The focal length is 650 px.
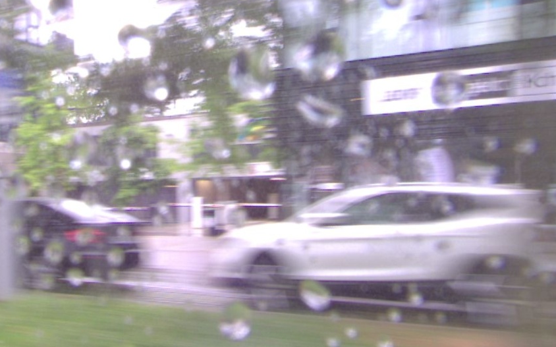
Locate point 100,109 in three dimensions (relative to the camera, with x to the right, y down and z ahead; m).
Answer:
(-1.78, -0.61, 6.32)

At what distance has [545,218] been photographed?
16.6 feet

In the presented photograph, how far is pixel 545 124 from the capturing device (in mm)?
5054

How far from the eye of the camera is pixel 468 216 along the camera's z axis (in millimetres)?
7642

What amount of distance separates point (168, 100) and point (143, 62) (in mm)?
408

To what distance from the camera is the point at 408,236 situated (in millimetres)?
7742

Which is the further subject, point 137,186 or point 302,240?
point 137,186

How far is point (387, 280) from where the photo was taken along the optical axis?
776 cm

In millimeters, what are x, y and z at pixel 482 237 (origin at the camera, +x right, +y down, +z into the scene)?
(2201, 681, 7428)

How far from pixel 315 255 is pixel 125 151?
23.2 m

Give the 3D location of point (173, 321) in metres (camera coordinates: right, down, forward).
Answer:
(-1.08, 1.47, 6.55)

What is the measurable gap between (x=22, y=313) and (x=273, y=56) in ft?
13.1

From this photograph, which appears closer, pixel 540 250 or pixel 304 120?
pixel 540 250

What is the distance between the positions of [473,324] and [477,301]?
267 millimetres

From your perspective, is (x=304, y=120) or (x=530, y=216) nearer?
(x=530, y=216)

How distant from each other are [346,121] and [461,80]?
348 centimetres

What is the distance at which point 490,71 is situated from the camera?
17409 millimetres

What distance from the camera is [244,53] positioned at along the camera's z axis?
260 inches

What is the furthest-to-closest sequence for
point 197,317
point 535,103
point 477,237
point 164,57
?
point 477,237 → point 197,317 → point 164,57 → point 535,103

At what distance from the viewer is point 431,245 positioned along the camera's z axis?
7.63 m

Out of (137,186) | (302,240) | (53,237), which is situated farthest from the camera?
(137,186)

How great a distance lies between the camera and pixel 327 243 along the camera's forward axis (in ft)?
26.4

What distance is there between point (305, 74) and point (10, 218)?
500 inches
